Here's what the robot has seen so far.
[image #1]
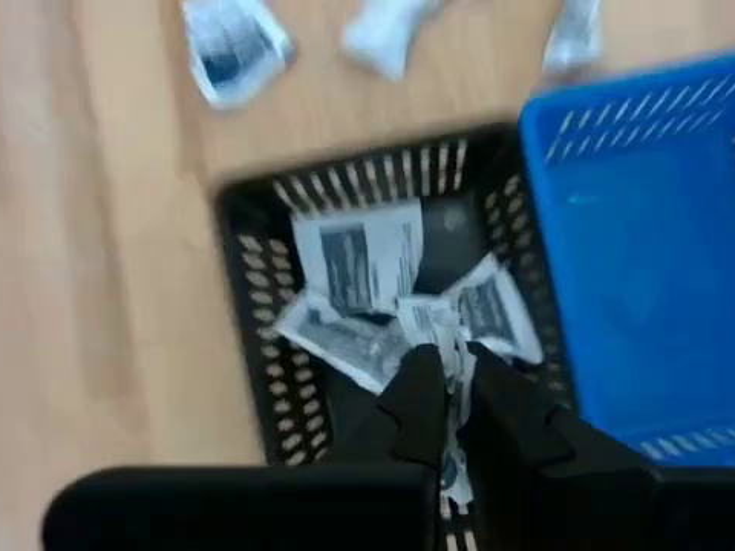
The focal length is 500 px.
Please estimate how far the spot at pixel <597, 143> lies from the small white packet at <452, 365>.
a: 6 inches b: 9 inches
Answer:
a
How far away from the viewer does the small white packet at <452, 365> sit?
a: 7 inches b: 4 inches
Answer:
b
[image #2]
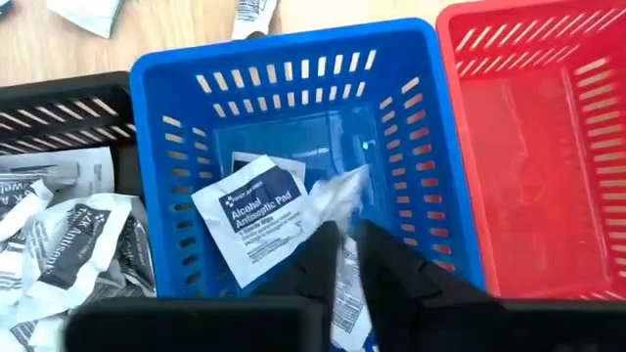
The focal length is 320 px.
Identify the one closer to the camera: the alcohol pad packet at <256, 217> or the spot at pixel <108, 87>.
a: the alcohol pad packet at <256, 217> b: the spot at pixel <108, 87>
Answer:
b
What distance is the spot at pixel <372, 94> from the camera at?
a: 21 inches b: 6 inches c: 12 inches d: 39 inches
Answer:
b
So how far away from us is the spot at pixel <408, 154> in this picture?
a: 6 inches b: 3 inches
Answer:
a
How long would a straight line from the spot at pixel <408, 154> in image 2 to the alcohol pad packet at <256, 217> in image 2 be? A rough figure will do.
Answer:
3 inches
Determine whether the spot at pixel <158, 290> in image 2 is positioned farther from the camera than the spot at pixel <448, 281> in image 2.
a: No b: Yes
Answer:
b
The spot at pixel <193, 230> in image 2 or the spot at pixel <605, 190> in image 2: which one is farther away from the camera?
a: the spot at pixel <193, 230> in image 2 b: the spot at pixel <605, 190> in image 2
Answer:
b
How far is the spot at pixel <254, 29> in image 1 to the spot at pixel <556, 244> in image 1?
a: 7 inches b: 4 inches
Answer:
a
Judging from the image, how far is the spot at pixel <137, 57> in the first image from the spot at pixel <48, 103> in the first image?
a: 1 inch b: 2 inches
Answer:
b
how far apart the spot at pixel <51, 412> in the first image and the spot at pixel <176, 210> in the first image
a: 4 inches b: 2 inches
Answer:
a
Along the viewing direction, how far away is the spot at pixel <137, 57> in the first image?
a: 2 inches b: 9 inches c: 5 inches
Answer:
b
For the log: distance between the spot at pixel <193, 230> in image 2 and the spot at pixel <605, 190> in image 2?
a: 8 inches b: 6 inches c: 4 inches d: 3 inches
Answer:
a
